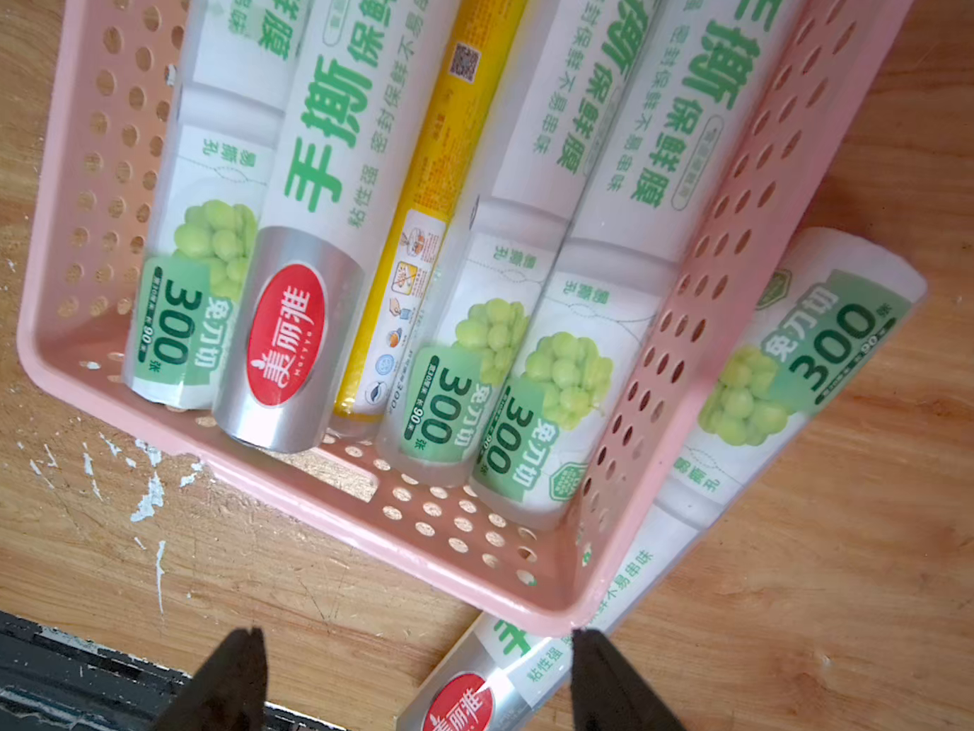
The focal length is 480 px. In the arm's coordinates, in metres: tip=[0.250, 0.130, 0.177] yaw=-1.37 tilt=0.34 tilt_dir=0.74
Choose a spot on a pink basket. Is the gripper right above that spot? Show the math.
Pink basket: at (532, 577)
Where the gripper would land: (481, 460)
Offset right in the picture ≈ 0.024 m
Offset up in the picture ≈ -0.038 m
Picture right, in the arm's axes = (cos(yaw), sin(yaw)) = (cos(-1.37), sin(-1.37)) = (0.199, -0.980)
Picture up, in the arm's axes = (-sin(yaw), cos(yaw)) = (0.980, 0.199)
Move = offset right × picture right + offset up × picture up = 0.024 × (0.199, -0.980) + (-0.038) × (0.980, 0.199) = (-0.032, -0.031) m
Target = tip + move = (0.250, 0.130) + (-0.032, -0.031) = (0.218, 0.099) m
Length of the move = √((-0.032)² + (-0.031)²) = 0.045 m
Lined up (within 0.02 m)? 0.045 ≥ 0.02, so no
